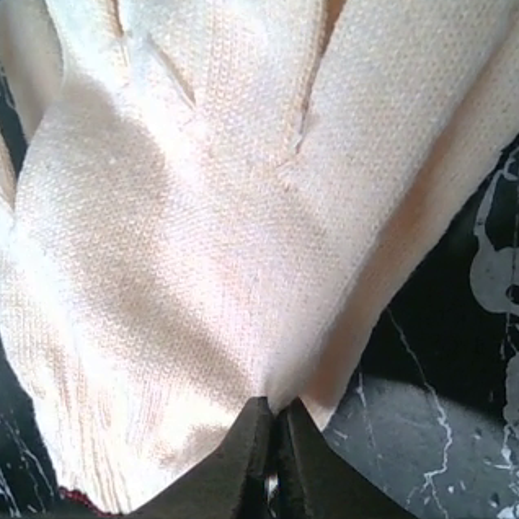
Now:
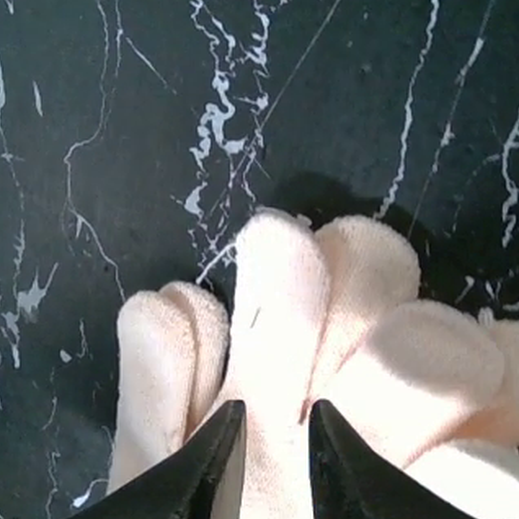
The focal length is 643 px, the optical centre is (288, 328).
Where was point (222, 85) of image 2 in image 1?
out of view
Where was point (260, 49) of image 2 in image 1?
out of view
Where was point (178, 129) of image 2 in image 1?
out of view
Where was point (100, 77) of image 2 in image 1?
out of view
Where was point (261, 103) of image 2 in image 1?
out of view
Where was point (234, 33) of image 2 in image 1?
out of view
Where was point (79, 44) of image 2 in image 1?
out of view
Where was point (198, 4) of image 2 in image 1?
out of view
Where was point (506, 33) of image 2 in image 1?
out of view
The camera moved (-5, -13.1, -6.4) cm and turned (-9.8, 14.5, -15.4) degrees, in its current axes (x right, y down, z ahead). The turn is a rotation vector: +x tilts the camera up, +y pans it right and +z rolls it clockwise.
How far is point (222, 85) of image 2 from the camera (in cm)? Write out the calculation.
Same point in image 1: out of view, so can't triangulate
Estimated depth ≈ 16.8 cm
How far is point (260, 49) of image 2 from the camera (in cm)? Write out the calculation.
Same point in image 1: out of view, so can't triangulate
Estimated depth ≈ 15.9 cm
